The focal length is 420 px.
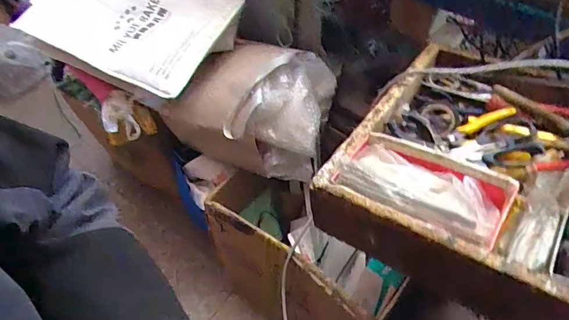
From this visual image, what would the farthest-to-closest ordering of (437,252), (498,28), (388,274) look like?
(388,274) → (498,28) → (437,252)

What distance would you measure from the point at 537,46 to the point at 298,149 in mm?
472

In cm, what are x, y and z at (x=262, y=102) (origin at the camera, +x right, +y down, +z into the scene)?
(-4.6, -11.7, 86.6)

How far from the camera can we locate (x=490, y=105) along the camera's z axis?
2.168ft

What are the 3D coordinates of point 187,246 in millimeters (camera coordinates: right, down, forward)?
(-302, 268, 1314)

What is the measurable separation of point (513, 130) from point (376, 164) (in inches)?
8.79

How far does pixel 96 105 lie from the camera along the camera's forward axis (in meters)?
1.09

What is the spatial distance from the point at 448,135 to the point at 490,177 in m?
0.10

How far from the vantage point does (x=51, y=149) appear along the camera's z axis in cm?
39.5

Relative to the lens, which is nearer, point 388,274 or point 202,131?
point 388,274

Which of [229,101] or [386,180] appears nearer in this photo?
[386,180]

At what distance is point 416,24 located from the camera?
959 mm

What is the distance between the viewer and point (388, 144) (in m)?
0.61

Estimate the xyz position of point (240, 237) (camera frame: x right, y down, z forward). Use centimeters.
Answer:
(-9.9, 17.3, 95.3)

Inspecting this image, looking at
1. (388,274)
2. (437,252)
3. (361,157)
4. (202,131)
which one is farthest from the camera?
(202,131)

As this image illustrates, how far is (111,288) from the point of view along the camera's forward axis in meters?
0.35

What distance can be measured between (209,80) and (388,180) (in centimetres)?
55.8

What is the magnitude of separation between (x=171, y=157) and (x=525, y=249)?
0.82 m

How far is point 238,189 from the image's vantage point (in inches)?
42.31

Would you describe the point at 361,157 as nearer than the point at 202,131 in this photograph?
Yes

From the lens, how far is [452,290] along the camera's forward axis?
1.785 feet

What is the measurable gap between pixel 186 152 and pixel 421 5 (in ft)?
2.10

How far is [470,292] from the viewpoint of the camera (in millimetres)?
532
